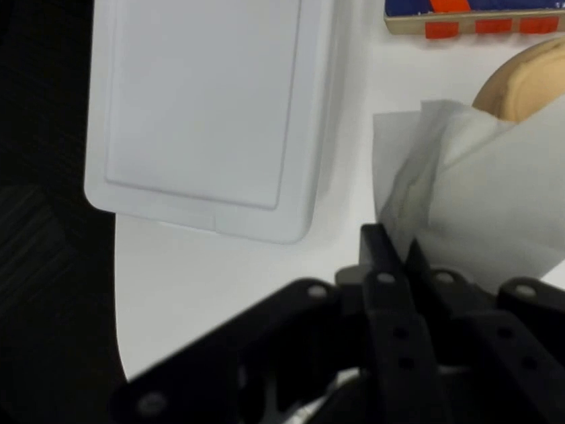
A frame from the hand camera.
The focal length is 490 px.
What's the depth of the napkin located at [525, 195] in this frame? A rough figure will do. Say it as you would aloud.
Fifteen centimetres

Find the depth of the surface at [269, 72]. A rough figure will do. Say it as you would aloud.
Thirty-four centimetres

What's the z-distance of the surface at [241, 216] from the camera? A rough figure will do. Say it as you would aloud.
Thirty-six centimetres

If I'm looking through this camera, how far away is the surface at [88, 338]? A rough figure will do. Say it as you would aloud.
One hundred sixty-six centimetres

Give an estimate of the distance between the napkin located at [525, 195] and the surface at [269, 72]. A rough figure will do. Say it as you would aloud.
Twenty-three centimetres

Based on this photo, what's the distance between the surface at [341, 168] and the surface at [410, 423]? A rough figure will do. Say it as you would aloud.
Thirty-nine centimetres

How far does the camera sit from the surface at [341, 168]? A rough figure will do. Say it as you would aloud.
Forty-five centimetres

